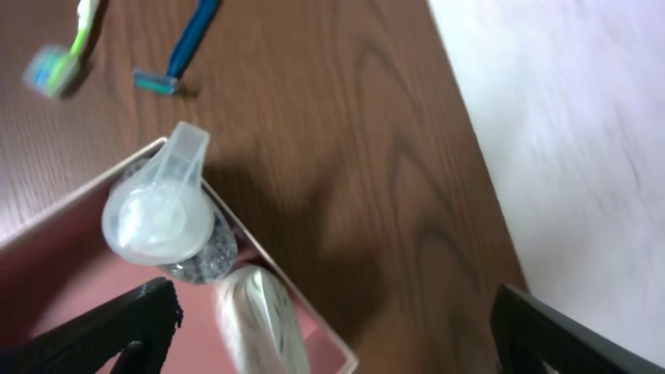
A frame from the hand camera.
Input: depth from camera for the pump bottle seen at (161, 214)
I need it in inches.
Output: 6.4 inches.
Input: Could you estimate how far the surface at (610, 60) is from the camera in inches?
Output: 9.6 inches.
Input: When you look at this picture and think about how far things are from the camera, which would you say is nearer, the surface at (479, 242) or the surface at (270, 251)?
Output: The surface at (270, 251).
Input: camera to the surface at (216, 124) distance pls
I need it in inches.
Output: 11.9 inches.
